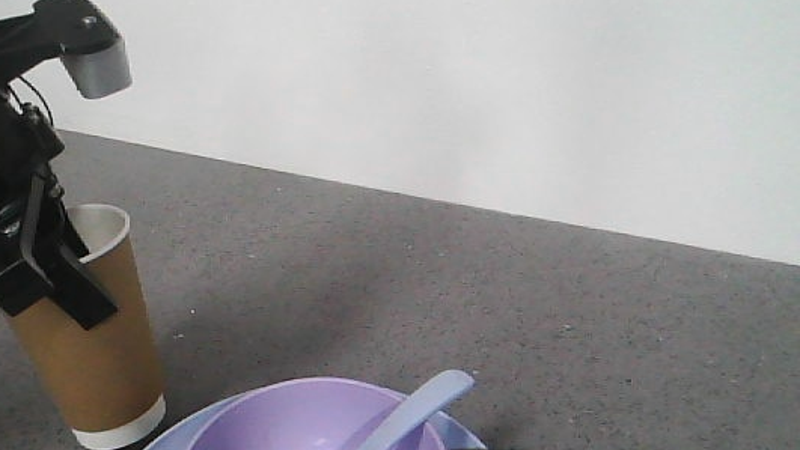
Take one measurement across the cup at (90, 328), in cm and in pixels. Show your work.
Actual size ≈ 6.7 cm
Endpoints: (22, 343), (147, 316)
Apparent size = √((147 - 22)² + (343 - 316)²) = 128 px
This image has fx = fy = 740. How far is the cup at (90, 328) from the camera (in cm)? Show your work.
Distance = focal length · actual size / apparent size = 740 · 6.7 / 128 = 38.7 cm
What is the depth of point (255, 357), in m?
0.541
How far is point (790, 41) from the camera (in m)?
0.497
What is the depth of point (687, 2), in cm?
51.8
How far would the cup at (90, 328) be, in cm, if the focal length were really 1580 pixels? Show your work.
Distance = focal length · actual size / apparent size = 1580 · 6.7 / 128 = 82.7 cm
